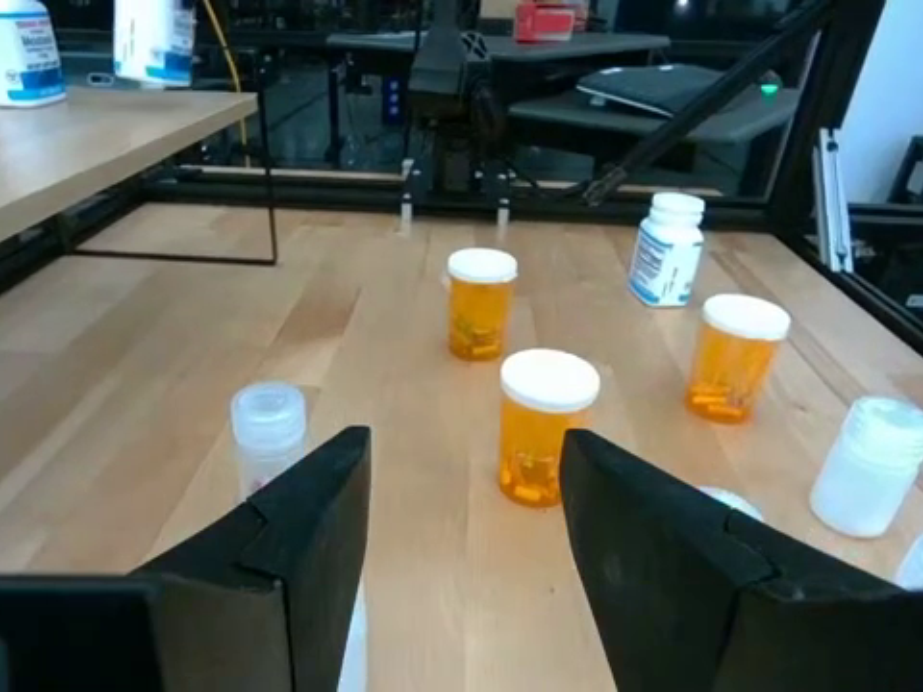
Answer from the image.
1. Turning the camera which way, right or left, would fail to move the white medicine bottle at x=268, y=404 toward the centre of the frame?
right
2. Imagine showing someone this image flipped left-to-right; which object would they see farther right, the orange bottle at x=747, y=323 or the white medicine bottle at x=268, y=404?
the white medicine bottle
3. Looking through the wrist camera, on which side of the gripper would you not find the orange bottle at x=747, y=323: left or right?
left
